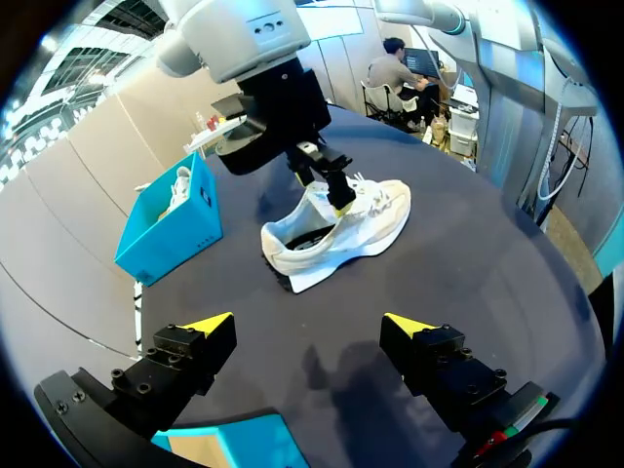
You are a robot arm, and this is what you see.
Okay, the point at x=203, y=401 versus the point at x=401, y=85: which one's closer to the camera? Reply in plain English.
the point at x=203, y=401
Give me the direct distance from the point at x=334, y=258 to the point at x=203, y=401. Give it in m. Reply in plain English.
Around 0.356 m.
the point at x=334, y=258 further than 0.2 m from cam
(Y/N)
Y
The point at x=440, y=86 or the point at x=340, y=273: which one is nearer the camera? Reply in plain English.
It looks like the point at x=340, y=273 is nearer.
What distance separates the point at x=370, y=108 from the camera, in m? Reply in plain English.
I'd estimate 1.969 m.
